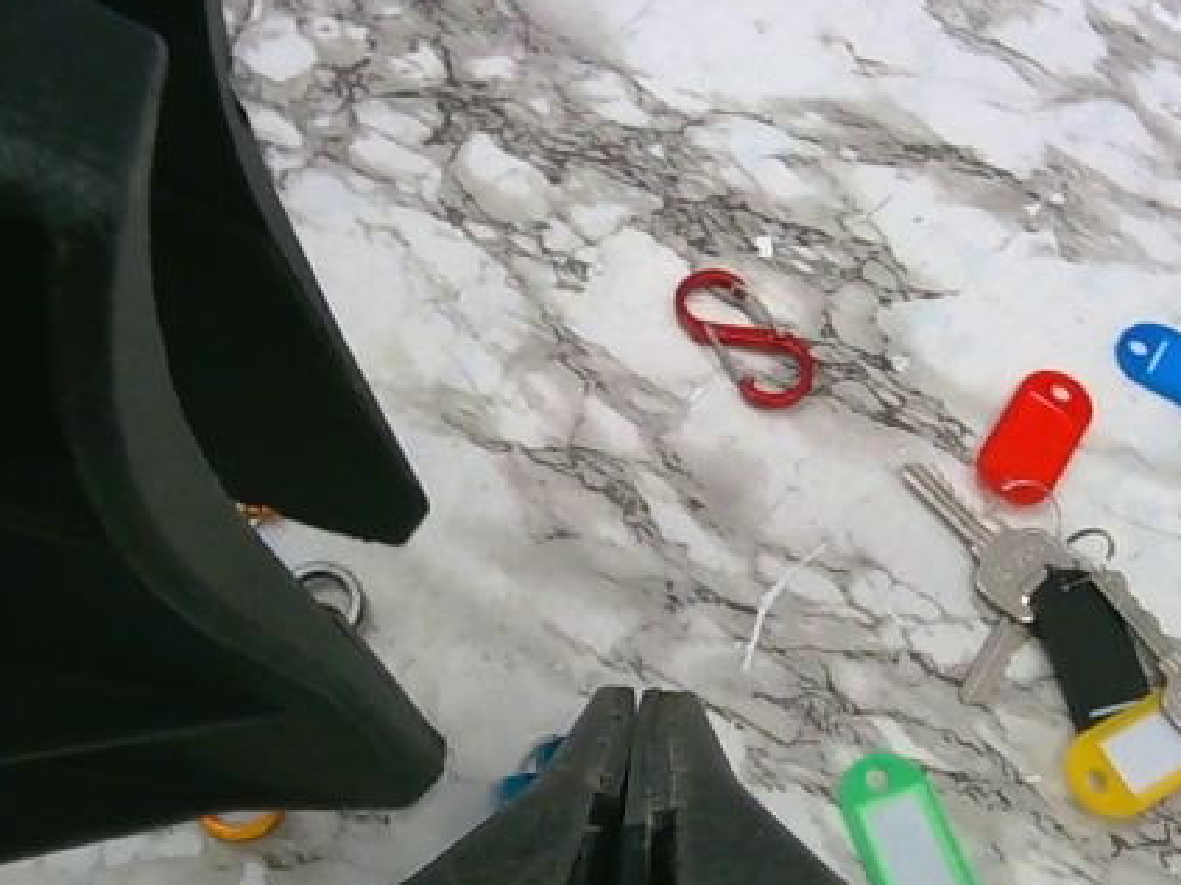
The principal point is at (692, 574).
Camera-frame coordinates of the red tag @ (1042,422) (x right, y down, z forward), in millimetres? [97, -42, 303]
